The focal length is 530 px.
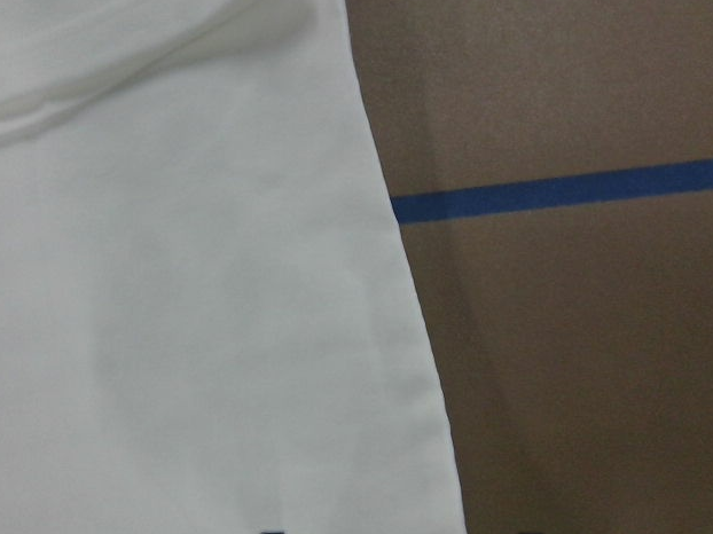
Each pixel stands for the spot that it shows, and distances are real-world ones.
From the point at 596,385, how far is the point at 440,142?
0.317ft

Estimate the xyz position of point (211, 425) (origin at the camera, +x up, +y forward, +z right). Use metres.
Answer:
(-0.055, 0.184, -0.050)

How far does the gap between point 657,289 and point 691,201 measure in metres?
0.031

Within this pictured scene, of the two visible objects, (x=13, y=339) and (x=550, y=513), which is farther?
(x=13, y=339)

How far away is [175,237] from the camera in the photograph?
19.3cm

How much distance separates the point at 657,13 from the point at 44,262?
9.33 inches

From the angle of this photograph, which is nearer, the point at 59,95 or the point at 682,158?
the point at 682,158

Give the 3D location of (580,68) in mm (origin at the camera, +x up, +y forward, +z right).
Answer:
(68, 181, 76)

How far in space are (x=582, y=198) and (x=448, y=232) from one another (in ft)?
0.150

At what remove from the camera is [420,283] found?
182 millimetres

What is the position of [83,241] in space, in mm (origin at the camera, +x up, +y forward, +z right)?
(10, 199, -103)

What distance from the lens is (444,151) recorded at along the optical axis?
0.185m

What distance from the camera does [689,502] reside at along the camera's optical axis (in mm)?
168

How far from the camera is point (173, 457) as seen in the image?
18.6 centimetres

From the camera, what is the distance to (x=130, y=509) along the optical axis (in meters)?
0.186

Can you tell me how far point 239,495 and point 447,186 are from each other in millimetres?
128

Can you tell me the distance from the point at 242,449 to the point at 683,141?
18.0 centimetres

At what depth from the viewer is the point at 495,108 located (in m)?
0.184

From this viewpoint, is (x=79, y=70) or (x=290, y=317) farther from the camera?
(x=79, y=70)

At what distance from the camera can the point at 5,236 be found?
0.670 feet

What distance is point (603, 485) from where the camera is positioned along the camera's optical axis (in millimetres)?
172
